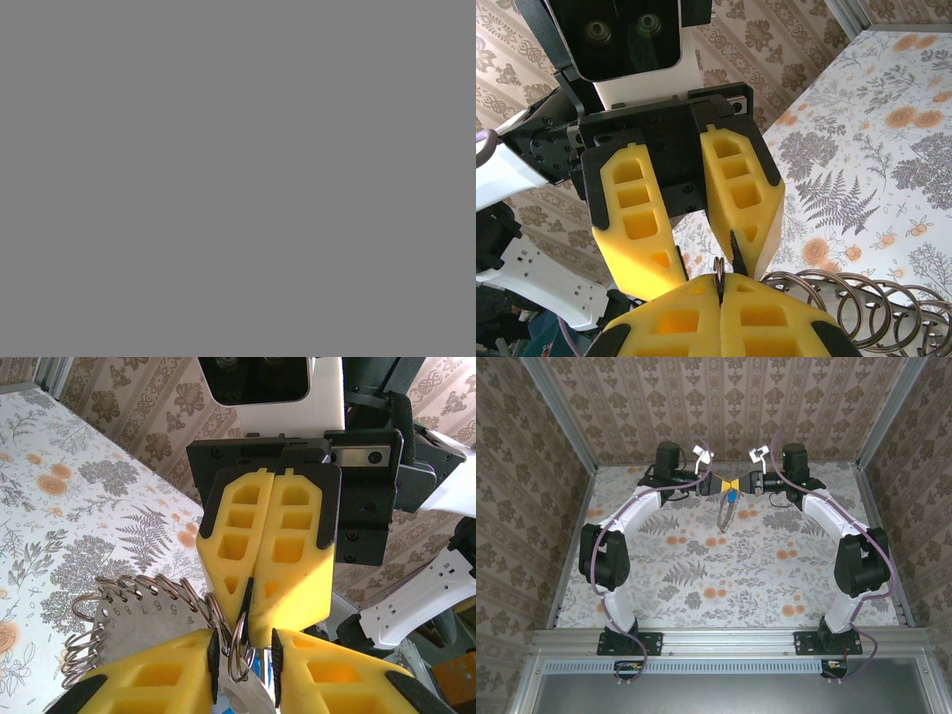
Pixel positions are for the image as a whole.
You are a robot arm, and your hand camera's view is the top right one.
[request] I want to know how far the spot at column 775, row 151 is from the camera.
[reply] 62.7cm
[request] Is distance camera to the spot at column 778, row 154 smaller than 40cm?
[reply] no
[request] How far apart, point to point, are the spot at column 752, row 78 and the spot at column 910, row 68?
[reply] 33.2cm
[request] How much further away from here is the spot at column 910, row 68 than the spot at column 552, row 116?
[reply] 25.6cm
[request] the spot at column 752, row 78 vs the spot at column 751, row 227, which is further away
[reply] the spot at column 752, row 78
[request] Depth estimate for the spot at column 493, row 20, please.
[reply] 55.2cm
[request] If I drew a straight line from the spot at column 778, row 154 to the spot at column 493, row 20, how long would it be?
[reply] 61.6cm
